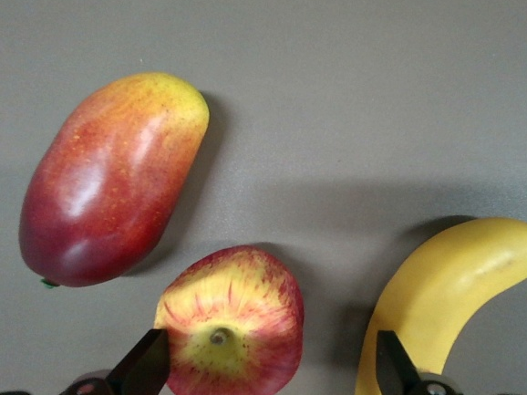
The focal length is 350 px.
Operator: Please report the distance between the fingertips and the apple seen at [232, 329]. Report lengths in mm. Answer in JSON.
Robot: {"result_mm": 28}
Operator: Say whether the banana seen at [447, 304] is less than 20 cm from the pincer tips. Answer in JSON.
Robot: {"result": true}
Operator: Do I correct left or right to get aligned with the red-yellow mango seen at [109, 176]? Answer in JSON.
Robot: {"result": "left"}
